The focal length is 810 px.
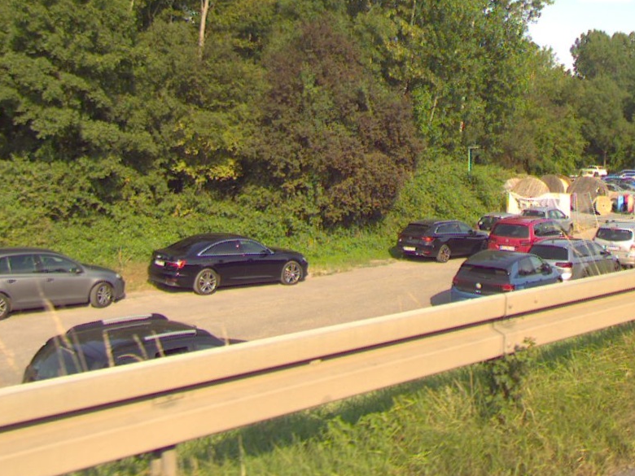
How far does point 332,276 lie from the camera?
1005 inches

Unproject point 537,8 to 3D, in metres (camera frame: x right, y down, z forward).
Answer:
(14.81, -14.80, 52.78)

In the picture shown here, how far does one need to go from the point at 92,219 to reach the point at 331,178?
9.33 meters

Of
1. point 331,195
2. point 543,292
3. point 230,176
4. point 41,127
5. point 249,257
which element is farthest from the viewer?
point 230,176

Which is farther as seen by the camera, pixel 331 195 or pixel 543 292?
pixel 331 195

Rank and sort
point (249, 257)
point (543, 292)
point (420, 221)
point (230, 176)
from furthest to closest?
point (230, 176) > point (420, 221) > point (249, 257) > point (543, 292)

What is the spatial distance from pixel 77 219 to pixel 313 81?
10.0 m

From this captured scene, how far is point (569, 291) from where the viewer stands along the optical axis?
23835mm

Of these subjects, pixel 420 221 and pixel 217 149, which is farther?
pixel 217 149

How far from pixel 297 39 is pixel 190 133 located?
6.22m

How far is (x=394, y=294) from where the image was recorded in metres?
22.5

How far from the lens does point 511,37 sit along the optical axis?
52.7 meters

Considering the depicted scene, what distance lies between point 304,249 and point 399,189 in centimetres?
544

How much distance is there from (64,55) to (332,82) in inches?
409

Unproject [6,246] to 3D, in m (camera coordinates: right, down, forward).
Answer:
(-7.41, 0.17, 19.57)

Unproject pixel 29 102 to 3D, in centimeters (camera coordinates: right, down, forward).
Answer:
(-990, -448, 2770)

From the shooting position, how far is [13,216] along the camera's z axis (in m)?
24.0

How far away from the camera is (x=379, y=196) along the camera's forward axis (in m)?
32.0

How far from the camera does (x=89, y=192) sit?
28711 millimetres

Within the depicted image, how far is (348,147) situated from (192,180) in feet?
23.8

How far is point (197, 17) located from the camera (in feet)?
144

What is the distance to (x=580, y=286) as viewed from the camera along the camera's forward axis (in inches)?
939
